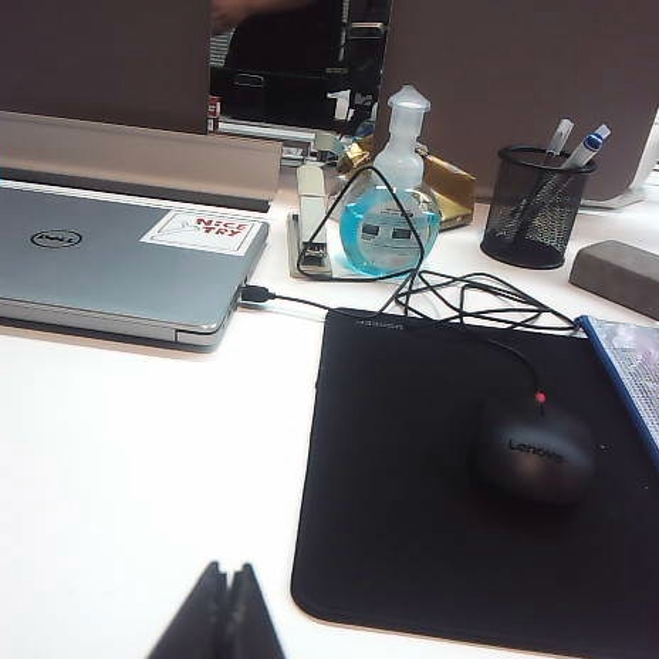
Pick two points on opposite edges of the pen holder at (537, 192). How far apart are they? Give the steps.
Physical span ≈ 8.0 cm
Opposite edges: (493, 199), (575, 217)
Span in pixels = √((575 − 493)² + (217 − 199)²) = 84 px
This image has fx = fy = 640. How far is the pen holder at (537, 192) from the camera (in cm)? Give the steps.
Depth = focal length × physical span ÷ span in pixels = 640 × 8.0 ÷ 84 = 61.0 cm
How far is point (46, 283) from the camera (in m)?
0.467
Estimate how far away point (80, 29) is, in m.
0.764
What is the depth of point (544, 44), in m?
0.723
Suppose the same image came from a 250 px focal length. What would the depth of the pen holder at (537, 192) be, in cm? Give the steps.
Depth = focal length × physical span ÷ span in pixels = 250 × 8.0 ÷ 84 = 23.8 cm
